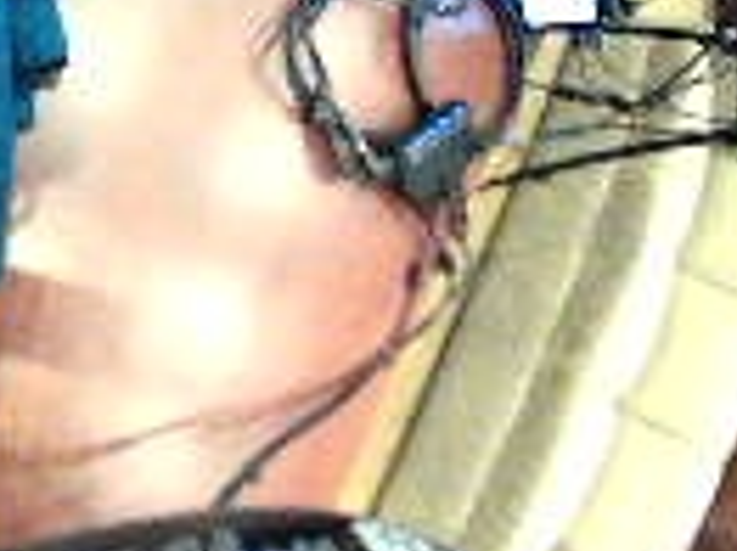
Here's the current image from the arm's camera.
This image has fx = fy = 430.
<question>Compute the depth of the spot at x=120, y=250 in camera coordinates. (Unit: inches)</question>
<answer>8.1 inches</answer>
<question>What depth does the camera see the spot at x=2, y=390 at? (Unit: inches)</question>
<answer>6.5 inches</answer>
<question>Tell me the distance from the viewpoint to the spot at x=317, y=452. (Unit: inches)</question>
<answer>13.0 inches</answer>
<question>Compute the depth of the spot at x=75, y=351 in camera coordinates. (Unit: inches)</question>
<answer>7.6 inches</answer>
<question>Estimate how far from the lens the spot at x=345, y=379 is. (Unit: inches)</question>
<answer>13.3 inches</answer>
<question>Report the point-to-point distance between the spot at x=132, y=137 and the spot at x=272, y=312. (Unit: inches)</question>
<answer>5.5 inches</answer>
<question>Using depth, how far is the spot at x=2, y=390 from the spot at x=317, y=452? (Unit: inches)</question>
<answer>9.5 inches</answer>
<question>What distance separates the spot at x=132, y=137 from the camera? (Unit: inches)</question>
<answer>7.9 inches</answer>
